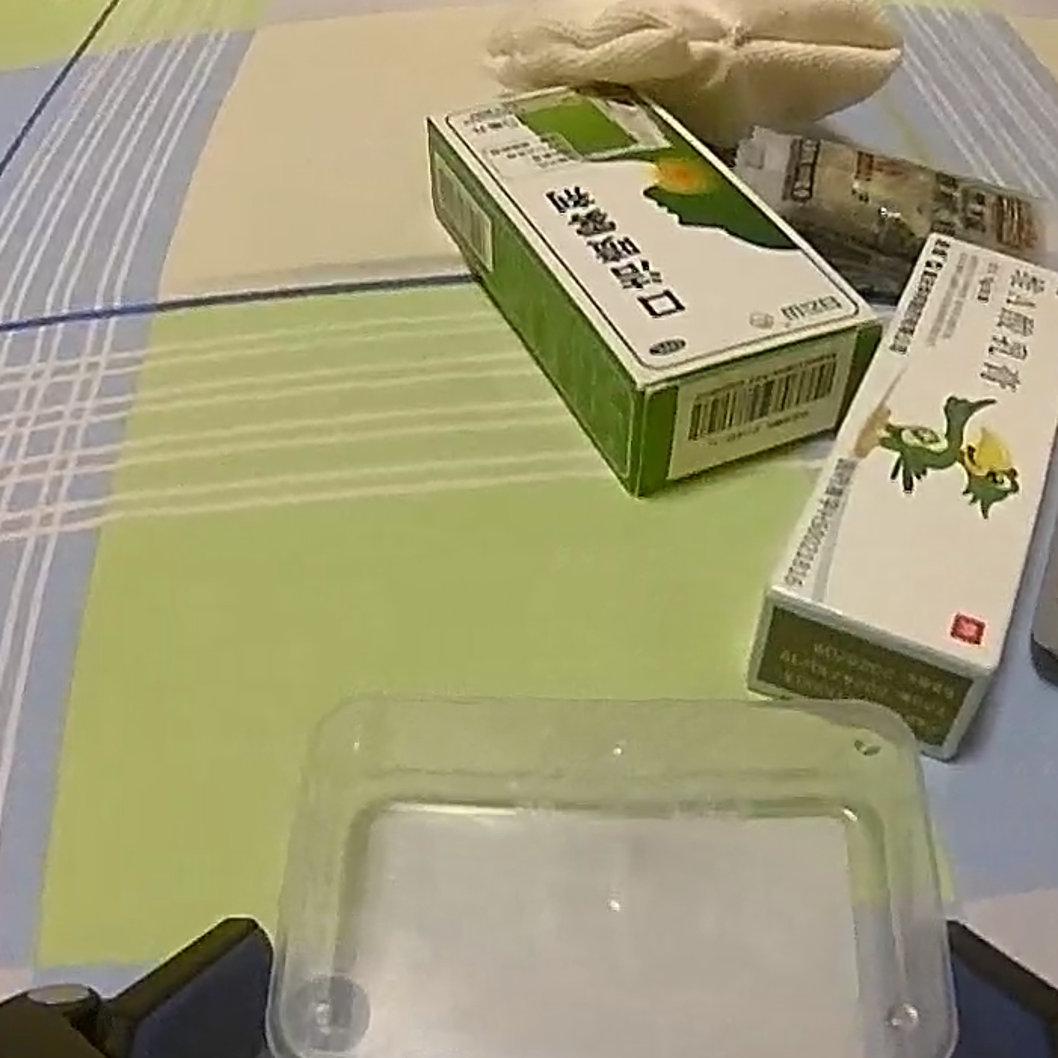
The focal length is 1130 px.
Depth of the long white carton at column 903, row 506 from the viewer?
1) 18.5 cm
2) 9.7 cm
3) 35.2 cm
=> 1
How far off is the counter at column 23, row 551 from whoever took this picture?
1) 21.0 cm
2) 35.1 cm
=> 1
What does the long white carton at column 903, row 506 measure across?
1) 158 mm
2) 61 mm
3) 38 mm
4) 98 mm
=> 3
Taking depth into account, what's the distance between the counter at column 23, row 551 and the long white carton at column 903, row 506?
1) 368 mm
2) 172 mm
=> 2
